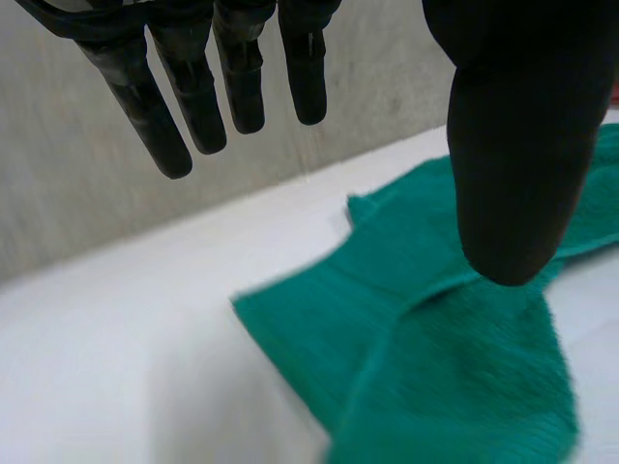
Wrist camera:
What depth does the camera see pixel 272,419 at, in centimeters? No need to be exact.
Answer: That's 23 cm.
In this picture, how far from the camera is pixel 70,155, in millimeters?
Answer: Estimated at 556 mm.
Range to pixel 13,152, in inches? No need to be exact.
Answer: Roughly 21 in from the viewpoint.
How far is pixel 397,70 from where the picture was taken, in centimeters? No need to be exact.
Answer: 73 cm.
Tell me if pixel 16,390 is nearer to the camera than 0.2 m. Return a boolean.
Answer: false
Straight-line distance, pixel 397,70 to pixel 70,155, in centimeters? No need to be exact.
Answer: Somewhere around 58 cm.
